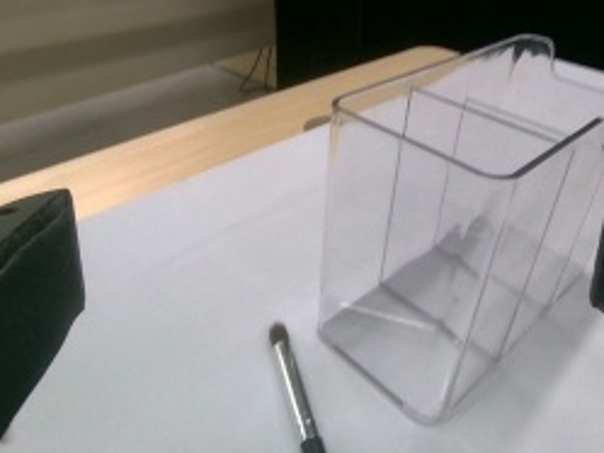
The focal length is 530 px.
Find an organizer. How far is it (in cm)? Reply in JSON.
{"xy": [481, 148], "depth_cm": 19.9}
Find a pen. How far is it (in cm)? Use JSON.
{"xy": [277, 340], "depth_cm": 20.6}
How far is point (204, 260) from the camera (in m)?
0.25
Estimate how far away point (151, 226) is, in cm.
27.2
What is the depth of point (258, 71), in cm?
187.0
